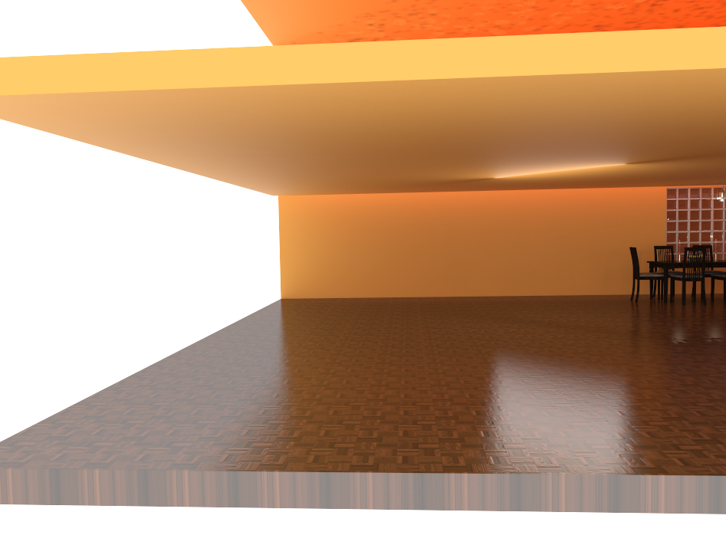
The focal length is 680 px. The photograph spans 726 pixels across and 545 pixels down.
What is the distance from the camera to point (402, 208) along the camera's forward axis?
11.3 meters

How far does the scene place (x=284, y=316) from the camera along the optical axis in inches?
351

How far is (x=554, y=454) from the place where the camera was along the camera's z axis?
10.6 ft

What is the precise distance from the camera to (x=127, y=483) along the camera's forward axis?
10.2ft

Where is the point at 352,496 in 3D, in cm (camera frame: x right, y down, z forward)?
(-5, 100, 303)

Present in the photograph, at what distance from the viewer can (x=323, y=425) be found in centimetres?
379

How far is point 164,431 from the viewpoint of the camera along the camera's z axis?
3.72 metres

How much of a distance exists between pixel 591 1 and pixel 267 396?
7.67m

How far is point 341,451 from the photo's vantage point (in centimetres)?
332

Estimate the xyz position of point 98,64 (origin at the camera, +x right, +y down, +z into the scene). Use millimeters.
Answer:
(-1171, -923, 3000)

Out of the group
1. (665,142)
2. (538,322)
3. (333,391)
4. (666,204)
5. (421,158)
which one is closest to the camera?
(333,391)

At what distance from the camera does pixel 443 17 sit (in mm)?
9928

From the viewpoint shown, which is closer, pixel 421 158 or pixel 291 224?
pixel 421 158

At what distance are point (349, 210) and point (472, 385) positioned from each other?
6950mm

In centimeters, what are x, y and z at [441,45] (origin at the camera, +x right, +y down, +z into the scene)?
(33, -96, 290)

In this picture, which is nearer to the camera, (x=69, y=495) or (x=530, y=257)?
(x=69, y=495)

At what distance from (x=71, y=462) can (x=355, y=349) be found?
3.32 metres

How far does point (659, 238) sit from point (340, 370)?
25.3ft

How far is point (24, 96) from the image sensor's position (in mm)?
3080

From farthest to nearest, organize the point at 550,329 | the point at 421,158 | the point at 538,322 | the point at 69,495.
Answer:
the point at 538,322 > the point at 550,329 > the point at 421,158 > the point at 69,495

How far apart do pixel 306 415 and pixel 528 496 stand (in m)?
1.47

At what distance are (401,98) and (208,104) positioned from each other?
952 mm

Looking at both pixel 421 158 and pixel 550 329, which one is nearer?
pixel 421 158
